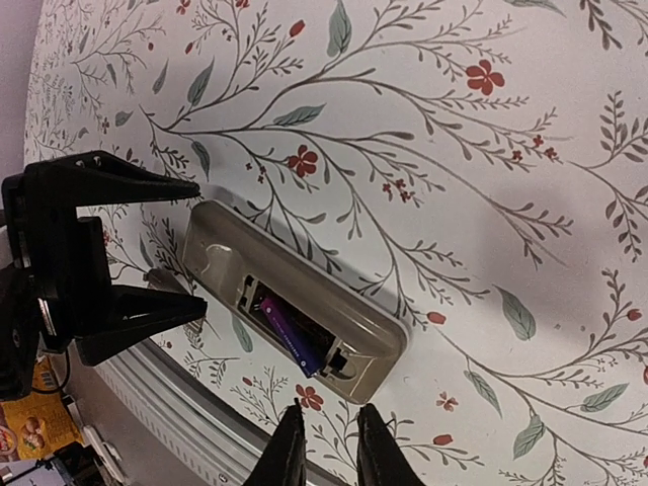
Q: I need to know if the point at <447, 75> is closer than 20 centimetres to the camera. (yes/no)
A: yes
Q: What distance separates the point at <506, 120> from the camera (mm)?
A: 111 millimetres, roughly.
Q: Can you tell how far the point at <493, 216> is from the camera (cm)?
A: Maybe 12.1 centimetres.
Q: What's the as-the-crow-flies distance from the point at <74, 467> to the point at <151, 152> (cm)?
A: Best guess: 387.9 centimetres.
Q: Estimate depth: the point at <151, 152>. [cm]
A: 21.8 centimetres.
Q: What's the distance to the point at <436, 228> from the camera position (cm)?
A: The depth is 13.4 centimetres.
